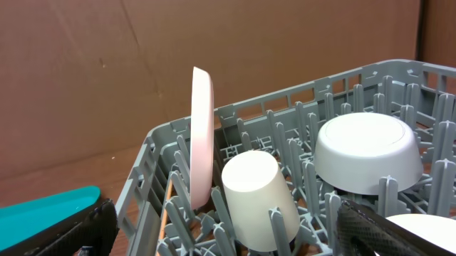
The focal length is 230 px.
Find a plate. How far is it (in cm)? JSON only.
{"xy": [201, 129], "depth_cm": 22.7}
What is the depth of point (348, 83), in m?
0.432
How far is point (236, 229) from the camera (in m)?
0.235
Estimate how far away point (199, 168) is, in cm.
22.8
